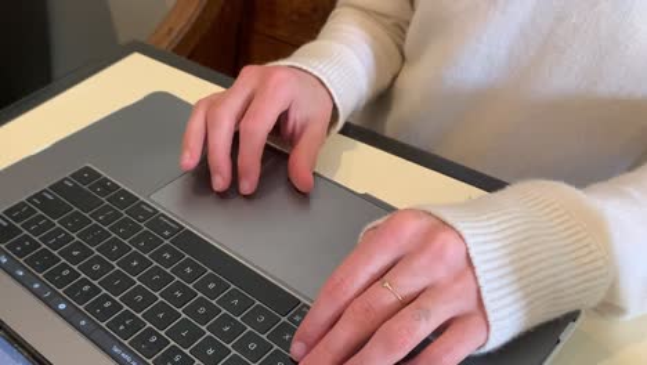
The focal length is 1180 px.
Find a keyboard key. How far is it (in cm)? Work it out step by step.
Position in the image: (235, 273)
Edges: (177, 235), (292, 309)
Size in the image = √((292 - 177)² + (309 - 235)²) = 137 px
True size ≈ 8.3 cm
Distance = focal length × true size / size in the image = 1180 × 8.3 / 137 = 71.5 cm
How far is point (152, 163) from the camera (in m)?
0.802
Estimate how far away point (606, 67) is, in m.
0.842
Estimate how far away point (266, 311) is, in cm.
69.2
